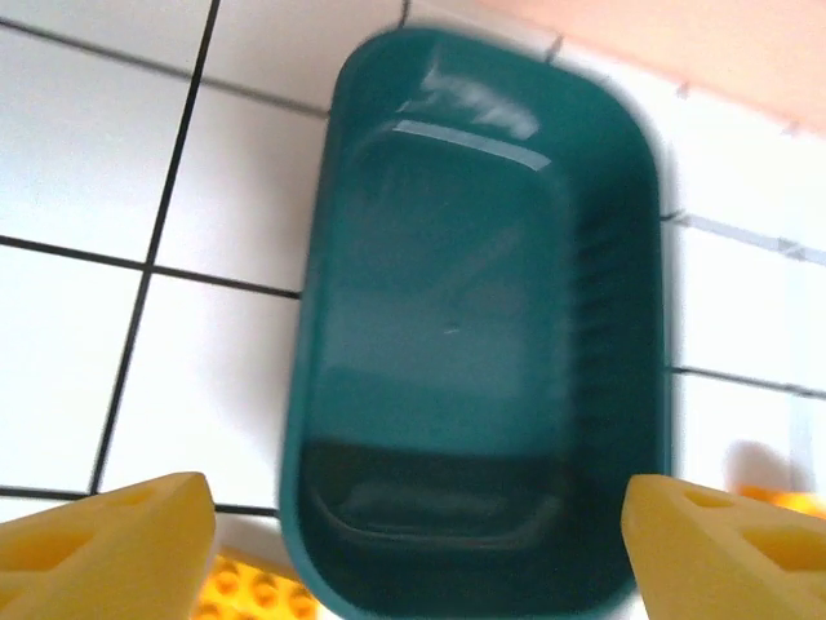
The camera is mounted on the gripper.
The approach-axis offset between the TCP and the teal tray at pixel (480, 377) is 156 mm.
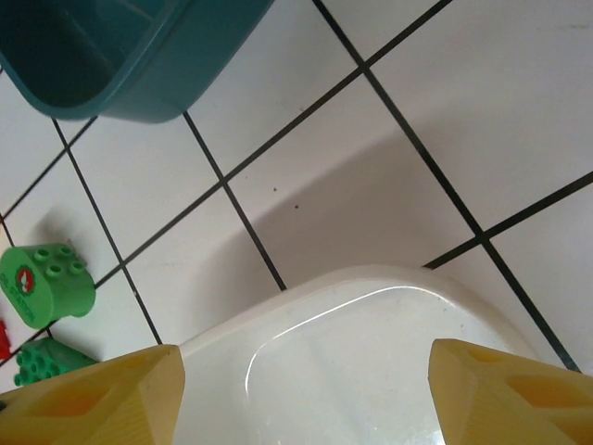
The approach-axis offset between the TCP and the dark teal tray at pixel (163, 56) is 117 mm.
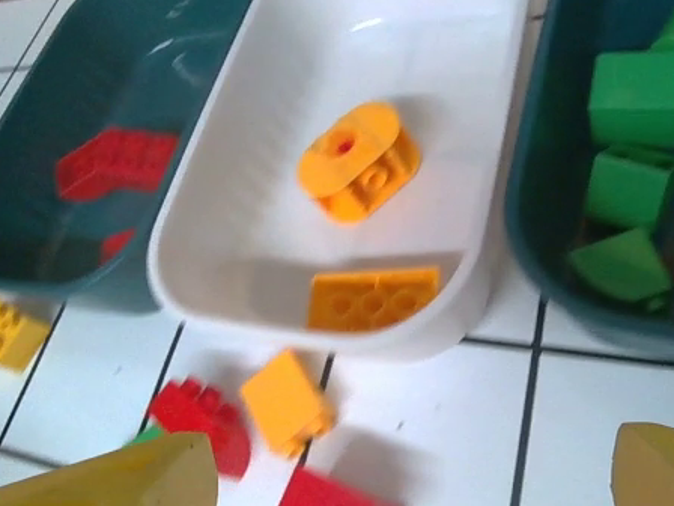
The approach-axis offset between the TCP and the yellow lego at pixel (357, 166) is 218 mm.
